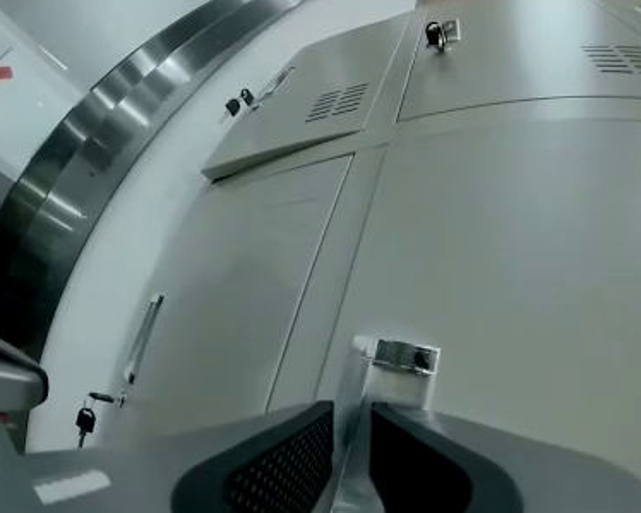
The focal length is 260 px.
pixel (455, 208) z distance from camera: 12.8 cm
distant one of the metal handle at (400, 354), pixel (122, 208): pixel (122, 208)
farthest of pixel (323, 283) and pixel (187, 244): pixel (187, 244)
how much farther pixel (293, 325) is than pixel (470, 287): 4.8 cm
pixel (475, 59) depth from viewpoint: 19.6 cm
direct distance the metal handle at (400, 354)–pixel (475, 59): 28.2 cm
